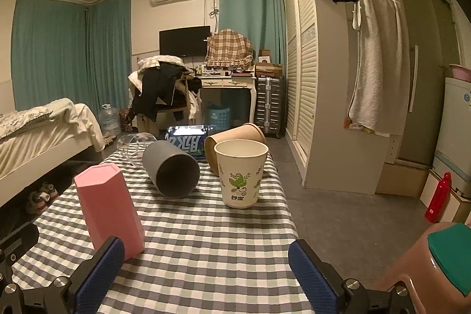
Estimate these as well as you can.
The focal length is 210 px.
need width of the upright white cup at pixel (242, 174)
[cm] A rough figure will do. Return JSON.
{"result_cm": 6}
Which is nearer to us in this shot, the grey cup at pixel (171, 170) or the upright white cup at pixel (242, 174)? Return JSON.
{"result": "upright white cup"}
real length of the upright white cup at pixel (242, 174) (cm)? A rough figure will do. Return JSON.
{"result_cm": 10}
